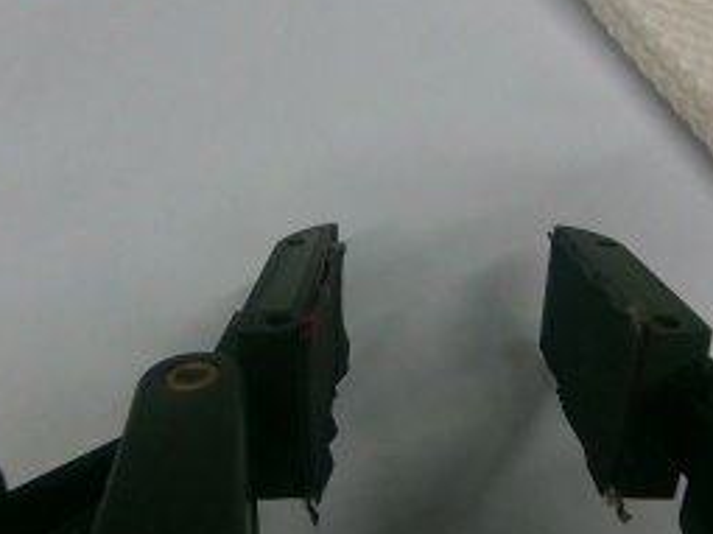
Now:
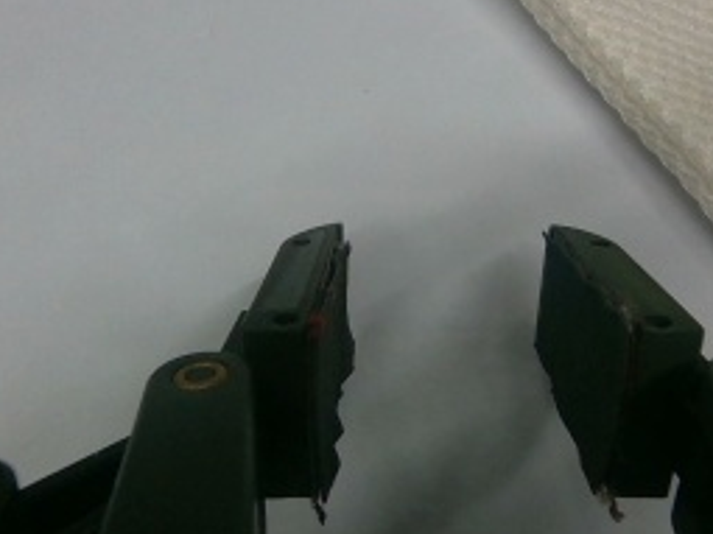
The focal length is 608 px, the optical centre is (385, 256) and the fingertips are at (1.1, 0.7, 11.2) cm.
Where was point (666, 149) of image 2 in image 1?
out of view
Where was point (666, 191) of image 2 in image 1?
out of view
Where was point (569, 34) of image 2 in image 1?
[642, 45]
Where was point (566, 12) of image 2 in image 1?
[640, 23]
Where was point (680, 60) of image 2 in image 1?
out of view
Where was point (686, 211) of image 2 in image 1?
out of view
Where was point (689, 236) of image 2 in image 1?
out of view
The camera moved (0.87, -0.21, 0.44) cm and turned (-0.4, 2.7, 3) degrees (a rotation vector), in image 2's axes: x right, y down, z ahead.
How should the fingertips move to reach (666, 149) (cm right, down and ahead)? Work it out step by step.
Same point in image 1: out of view, so can't triangulate
Estimated depth ≈ 12.9 cm
Right of the camera = (x − centre x) × depth / focal length = (666 − 385) × 12.9 / 608 = 6.0 cm
Down from the camera = (y − centre y) × depth / focal length = (149 − 256) × 12.9 / 608 = -2.3 cm
From the fingertips = (right, down, depth) − fingertips = (6.0, -2.3, 12.9) − (1.1, 0.7, 11.2) = (4.9, -3.0, 1.7) cm
Between the fingers? no
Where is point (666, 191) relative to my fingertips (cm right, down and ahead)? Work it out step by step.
Same point in image 1: out of view, so can't triangulate
Estimated depth ≈ 12.7 cm
Right of the camera = (x − centre x) × depth / focal length = (666 − 385) × 12.7 / 608 = 5.9 cm
Down from the camera = (y − centre y) × depth / focal length = (191 − 256) × 12.7 / 608 = -1.4 cm
From the fingertips = (right, down, depth) − fingertips = (5.9, -1.4, 12.7) − (1.1, 0.7, 11.2) = (4.8, -2.1, 1.5) cm
Between the fingers? no
